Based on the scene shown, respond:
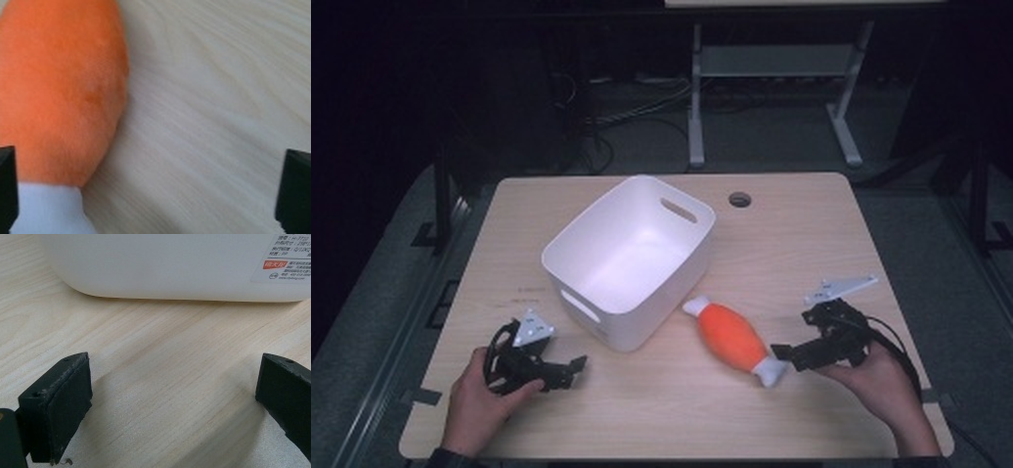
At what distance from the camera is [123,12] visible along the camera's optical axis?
0.211 metres

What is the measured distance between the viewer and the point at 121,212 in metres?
0.155

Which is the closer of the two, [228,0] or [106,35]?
[106,35]

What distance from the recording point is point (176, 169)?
0.165 m

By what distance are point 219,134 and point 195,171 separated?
0.024 meters

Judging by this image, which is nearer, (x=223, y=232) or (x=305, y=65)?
(x=223, y=232)

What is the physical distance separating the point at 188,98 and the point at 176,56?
0.029 meters

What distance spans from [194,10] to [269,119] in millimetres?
84

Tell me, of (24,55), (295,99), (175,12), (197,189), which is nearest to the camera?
(24,55)

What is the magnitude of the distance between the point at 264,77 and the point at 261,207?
0.241 ft

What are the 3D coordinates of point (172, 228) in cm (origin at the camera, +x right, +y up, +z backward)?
(0.8, -5.4, -15.2)

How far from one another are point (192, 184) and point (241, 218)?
27 mm

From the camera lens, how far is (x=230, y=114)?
18.0 cm

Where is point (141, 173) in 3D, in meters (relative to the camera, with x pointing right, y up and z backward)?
(-0.008, -0.029, -0.164)

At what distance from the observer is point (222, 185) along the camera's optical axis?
6.38 inches

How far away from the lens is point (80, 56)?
0.460 feet

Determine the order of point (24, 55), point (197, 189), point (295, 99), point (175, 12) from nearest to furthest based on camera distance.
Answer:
point (24, 55) < point (197, 189) < point (295, 99) < point (175, 12)

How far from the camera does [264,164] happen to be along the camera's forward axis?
0.550 ft

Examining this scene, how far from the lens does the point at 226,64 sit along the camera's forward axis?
19.4 cm

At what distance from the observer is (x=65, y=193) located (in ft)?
0.423

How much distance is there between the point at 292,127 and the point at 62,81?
12.1cm

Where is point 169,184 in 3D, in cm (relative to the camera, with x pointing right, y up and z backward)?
(0.7, -3.4, -16.2)
